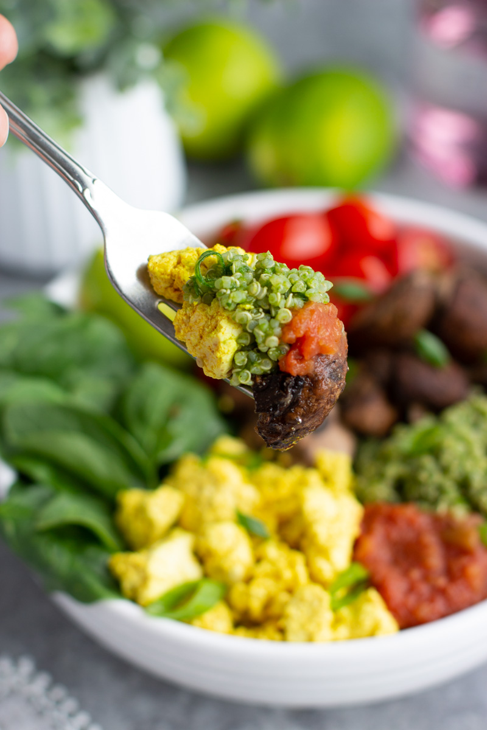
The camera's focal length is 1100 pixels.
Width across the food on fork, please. 31 millimeters
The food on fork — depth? 224 millimeters
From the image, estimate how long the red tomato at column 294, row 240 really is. 32 millimeters
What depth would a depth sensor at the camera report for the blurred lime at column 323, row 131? 427 millimeters
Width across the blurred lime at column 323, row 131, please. 46 millimeters
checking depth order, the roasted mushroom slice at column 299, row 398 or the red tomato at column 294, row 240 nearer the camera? The roasted mushroom slice
